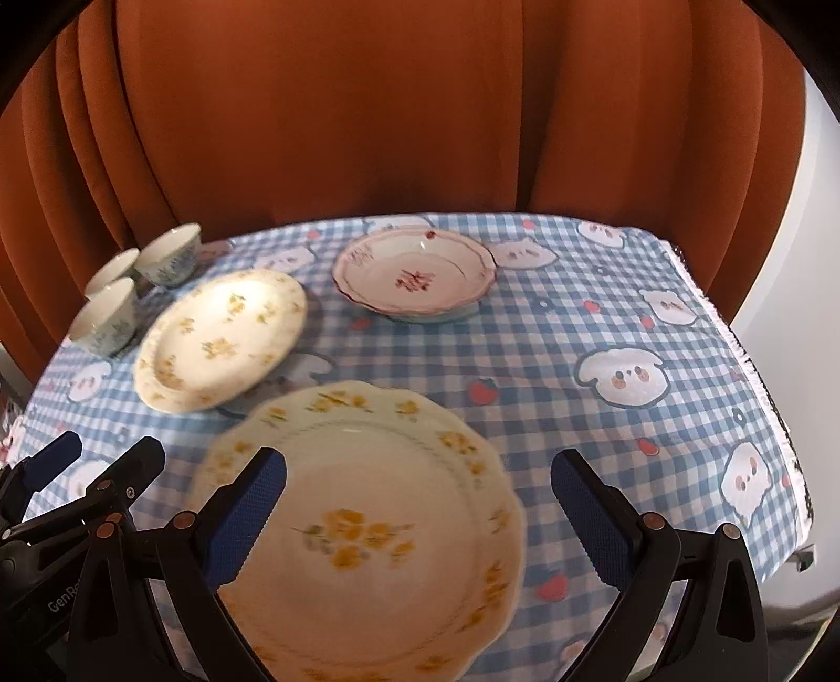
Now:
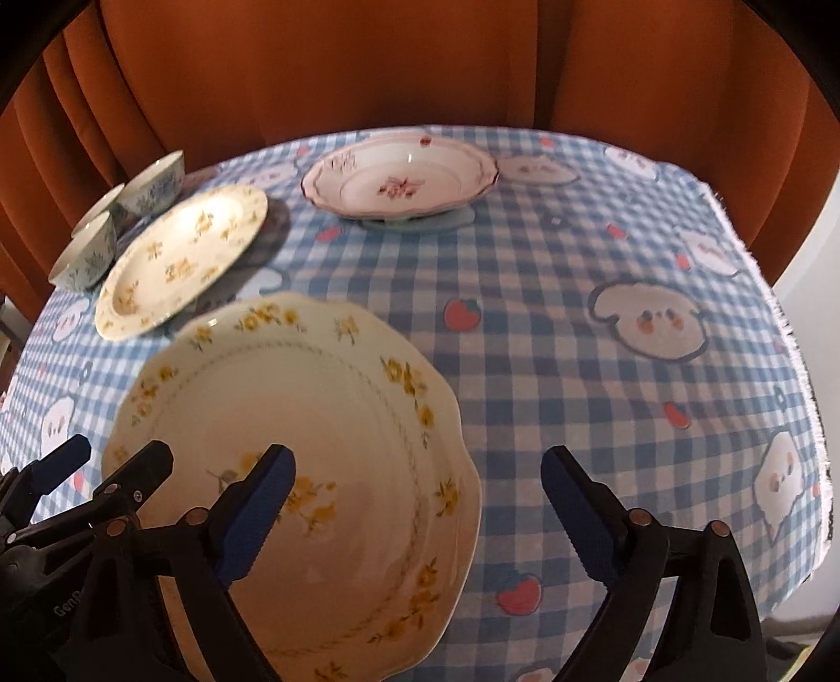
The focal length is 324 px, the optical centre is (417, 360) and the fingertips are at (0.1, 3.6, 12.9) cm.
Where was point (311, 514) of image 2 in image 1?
[393, 550]
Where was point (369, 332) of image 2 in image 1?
[426, 411]
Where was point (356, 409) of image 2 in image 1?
[419, 469]
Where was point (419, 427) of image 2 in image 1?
[471, 477]
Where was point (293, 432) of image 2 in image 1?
[368, 491]
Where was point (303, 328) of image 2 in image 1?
[370, 409]
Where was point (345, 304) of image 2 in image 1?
[403, 391]
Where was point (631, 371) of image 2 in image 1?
[610, 420]
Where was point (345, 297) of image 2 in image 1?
[389, 382]
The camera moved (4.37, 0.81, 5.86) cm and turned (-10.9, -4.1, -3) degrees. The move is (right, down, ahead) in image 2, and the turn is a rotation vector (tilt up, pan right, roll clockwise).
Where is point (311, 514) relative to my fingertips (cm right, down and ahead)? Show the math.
In image 1: (393, 550)
Lens distortion: too large to triangulate
Depth by eye ≈ 13.6 cm
Right of the camera ≈ -5.1 cm
Down from the camera ≈ 7.4 cm
From the fingertips = (right, down, depth) - fingertips = (-5.1, 7.4, 13.6) - (0.1, 3.6, 12.9) = (-5.2, 3.8, 0.7) cm
Between the fingers? no
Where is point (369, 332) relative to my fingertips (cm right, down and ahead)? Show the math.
In image 1: (426, 411)
Lens distortion: small
Without the rotation = (426, 411) rotated by (10.9, 4.1, 3) degrees = (448, 350)
Disparity in x = 448 - 369 = 79 px
Pixels from centre = 448 - 417 = 31 px
Depth = (focal length · move right - pixels from centre · move ahead) / disparity = (324 · 4.37 - 31 · 5.86) / 79 = (1415.88 - 181.66) / 79 = 1234.22 / 79 = 15.6 cm
Right of the camera = (x - centre x) · depth / focal length = (369 - 417) · 15.6 / 324 = -2.3 cm
Down from the camera = (y - centre y) · depth / focal length = (332 - 360) · 15.6 / 324 = -1.3 cm
From the fingertips = (right, down, depth) - fingertips = (-2.3, -1.3, 15.6) - (0.1, 3.6, 12.9) = (-2.4, -4.9, 2.7) cm
Between the fingers? no
